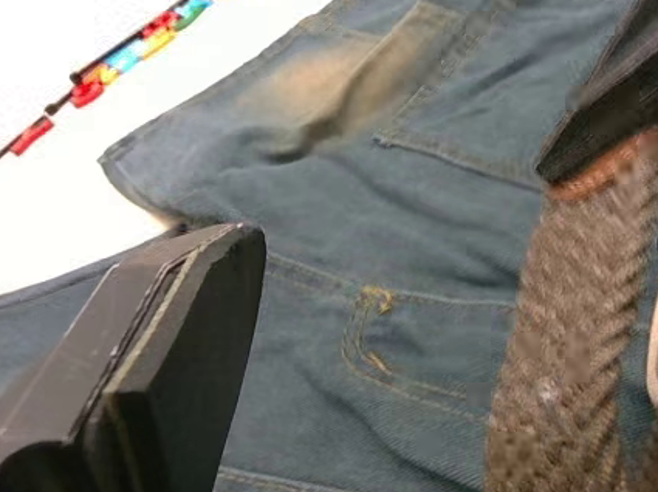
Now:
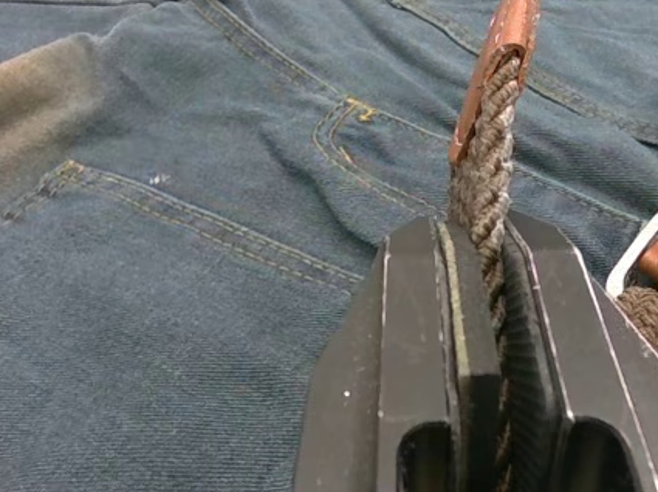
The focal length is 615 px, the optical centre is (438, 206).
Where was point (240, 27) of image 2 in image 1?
hidden
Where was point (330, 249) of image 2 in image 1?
[392, 481]
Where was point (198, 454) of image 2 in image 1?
out of view
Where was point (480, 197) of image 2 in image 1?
moved
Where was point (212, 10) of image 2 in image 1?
hidden
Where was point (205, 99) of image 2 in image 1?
hidden
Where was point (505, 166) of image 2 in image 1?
moved
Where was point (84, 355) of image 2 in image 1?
out of view
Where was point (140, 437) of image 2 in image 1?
out of view
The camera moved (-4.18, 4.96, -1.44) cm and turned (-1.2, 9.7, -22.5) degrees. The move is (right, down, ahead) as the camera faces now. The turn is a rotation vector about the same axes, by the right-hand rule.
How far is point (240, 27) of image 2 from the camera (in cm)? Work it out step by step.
Same point in image 1: hidden, so can't triangulate
Depth ≈ 27.1 cm
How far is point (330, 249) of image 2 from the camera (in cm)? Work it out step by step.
Same point in image 1: (392, 481)
Lens distortion: small
Without the rotation = (392, 481) rotated by (1.2, -9.7, 22.5) degrees = (184, 417)
Shift in y = 417 − 249 = 168 px
Pixels from centre = 417 − 206 = 211 px
Depth = (focal length × move down − pixels from centre × move ahead) / shift = (615 × 4.96 − 211 × (-1.44)) / 168 = (3050.4 − (-303.84)) / 168 = 3354.24 / 168 = 20.0 cm
